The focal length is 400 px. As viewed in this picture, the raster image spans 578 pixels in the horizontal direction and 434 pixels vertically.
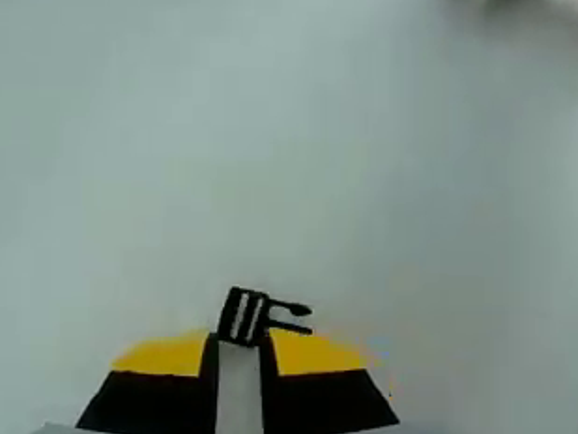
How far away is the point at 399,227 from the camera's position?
0.158 m

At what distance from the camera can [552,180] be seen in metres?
0.189

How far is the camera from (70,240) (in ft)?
0.410

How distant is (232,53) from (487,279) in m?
0.152

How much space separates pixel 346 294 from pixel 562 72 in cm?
22.5

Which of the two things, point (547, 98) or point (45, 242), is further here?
point (547, 98)

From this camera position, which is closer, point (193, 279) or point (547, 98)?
point (193, 279)

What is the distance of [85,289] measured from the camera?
0.123m

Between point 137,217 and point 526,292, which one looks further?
point 526,292

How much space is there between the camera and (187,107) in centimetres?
14.7

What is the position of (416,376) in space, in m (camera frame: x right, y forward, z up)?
(0.053, 0.146, -0.066)

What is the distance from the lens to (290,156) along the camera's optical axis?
0.501 feet

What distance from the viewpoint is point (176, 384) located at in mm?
82

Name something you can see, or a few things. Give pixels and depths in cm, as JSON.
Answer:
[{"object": "desk", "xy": [79, 53], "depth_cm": 14.0}]

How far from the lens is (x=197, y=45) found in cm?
15.4

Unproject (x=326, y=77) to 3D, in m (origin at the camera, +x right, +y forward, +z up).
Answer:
(0.018, 0.165, 0.060)

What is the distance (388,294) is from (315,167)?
5.8cm

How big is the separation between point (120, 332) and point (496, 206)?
17.0 centimetres
